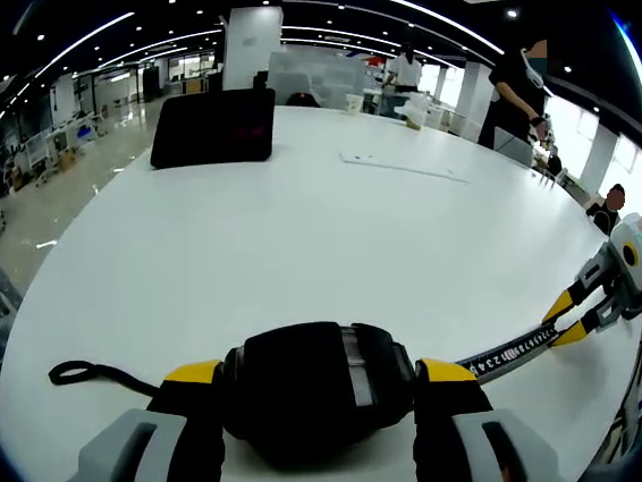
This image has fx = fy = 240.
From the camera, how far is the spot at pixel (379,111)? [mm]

2615 mm

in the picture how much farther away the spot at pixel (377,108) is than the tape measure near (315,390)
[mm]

2599 mm

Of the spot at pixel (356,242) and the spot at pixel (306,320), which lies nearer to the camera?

The spot at pixel (306,320)

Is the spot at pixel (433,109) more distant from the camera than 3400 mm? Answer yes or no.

Yes

